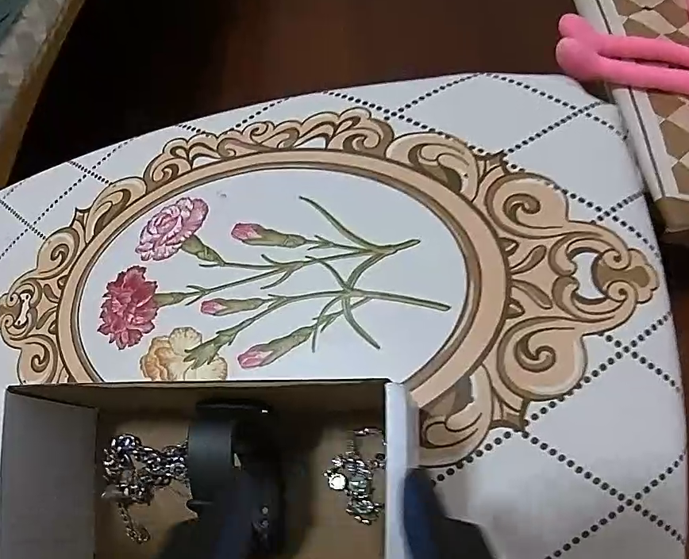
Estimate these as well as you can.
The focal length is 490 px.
**Between the cardboard box at <43, 492> and the spot at pixel <178, 12>, how far is it in centimetres? Use a full sentence.**
A string stretched from the spot at pixel <178, 12> to the cardboard box at <43, 492> would measure 128.2 cm.

**Which sits closer to the camera, the cardboard box at <43, 492> or the spot at pixel <178, 12>, in this frame? Use a full sentence.**
Of the cardboard box at <43, 492> and the spot at pixel <178, 12>, the camera is closer to the cardboard box at <43, 492>.

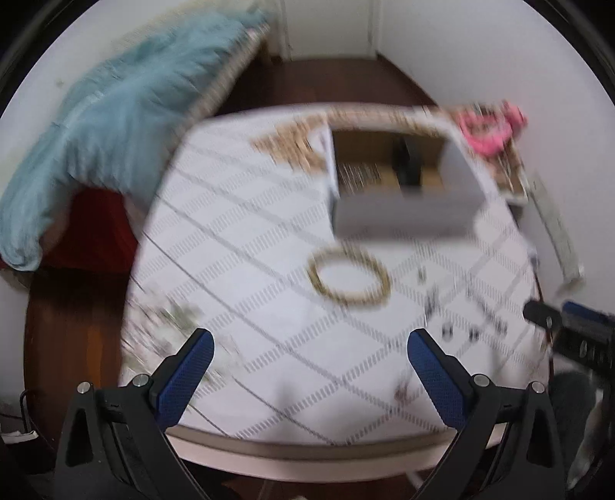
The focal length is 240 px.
**Between the open box at <403, 180> and the spot at pixel <250, 87>, how far is it in centimetres? Use a full sentence.**
A string stretched from the spot at pixel <250, 87> to the open box at <403, 180> would measure 170.6 cm.

**Which sits closer to the camera, the open box at <403, 180> or the spot at pixel <426, 301>, in this frame? Use a full sentence.**
Of the open box at <403, 180> and the spot at pixel <426, 301>, the camera is closer to the spot at pixel <426, 301>.

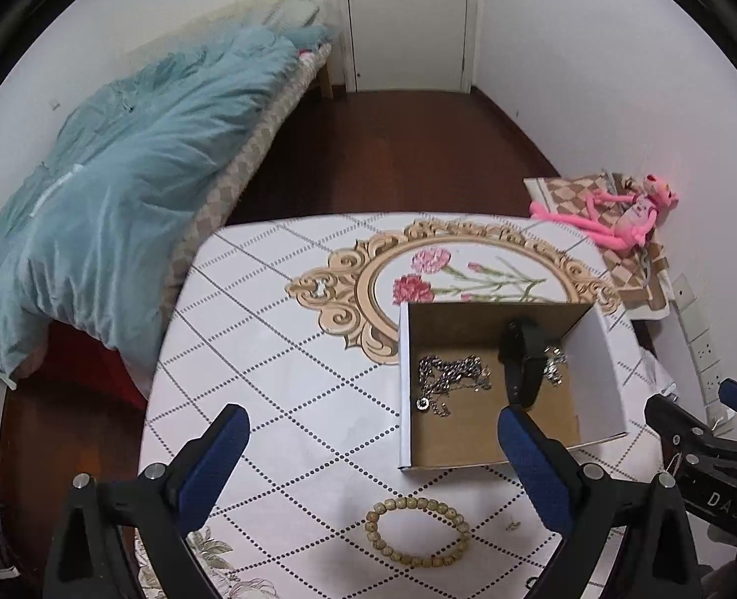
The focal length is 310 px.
**Between the box at <405, 377> and the tabletop at <279, 377>, how far is it in centimetres? Use a full sentence.**
A string stretched from the tabletop at <279, 377> to the box at <405, 377> would measure 13.5 cm.

**Which sits closer to the camera, the spot at pixel <427, 539> or the spot at pixel <525, 133>, in this frame? Use a full sentence.**
Of the spot at pixel <427, 539> and the spot at pixel <525, 133>, the camera is closer to the spot at pixel <427, 539>.

